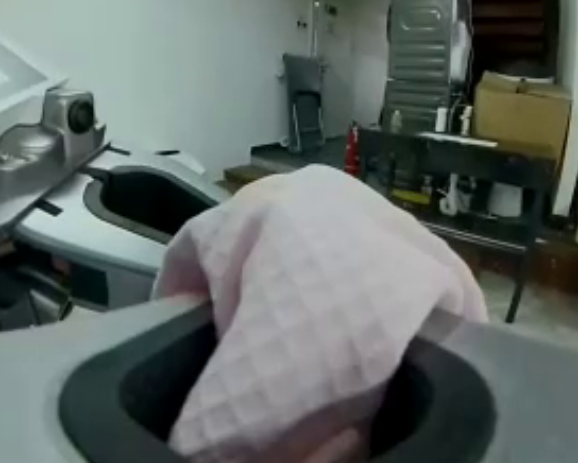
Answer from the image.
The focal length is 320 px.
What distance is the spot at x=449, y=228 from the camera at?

Approximately 5.5 feet

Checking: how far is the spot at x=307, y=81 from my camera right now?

Approximately 10.9 feet

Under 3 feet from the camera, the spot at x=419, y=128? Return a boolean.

False

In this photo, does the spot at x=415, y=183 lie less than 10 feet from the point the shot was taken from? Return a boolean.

True

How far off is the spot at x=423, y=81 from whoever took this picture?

Approximately 6.5 feet

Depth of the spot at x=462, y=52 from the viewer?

Approximately 6.1 feet

